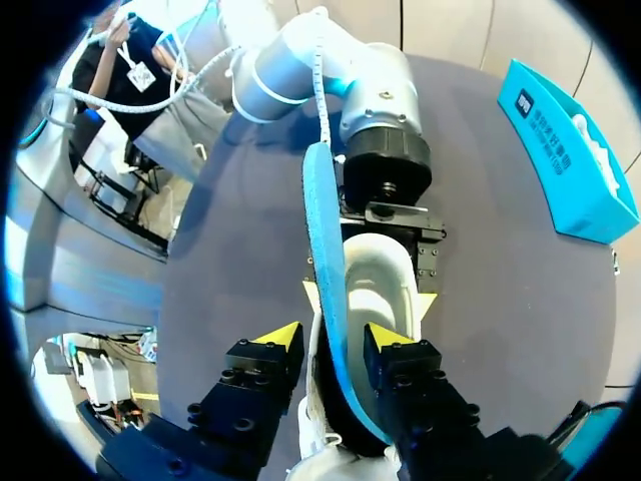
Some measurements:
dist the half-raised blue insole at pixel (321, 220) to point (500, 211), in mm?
approx. 283 mm
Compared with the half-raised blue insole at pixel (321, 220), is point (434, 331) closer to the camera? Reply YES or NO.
NO
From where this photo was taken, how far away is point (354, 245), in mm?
approx. 111 mm
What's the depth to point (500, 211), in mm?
approx. 227 mm
